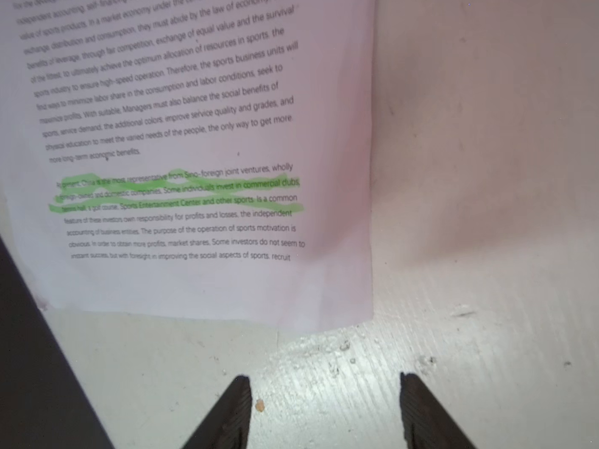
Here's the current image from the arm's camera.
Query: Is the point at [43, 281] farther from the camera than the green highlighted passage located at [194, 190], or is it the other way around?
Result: It would be the point at [43, 281].
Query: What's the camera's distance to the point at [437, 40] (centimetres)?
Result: 10.7 cm from the camera.
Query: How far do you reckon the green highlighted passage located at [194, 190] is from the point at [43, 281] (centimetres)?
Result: About 12.3 cm, straight-line.
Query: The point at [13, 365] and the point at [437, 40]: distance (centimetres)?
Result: It comes to 31.6 cm.
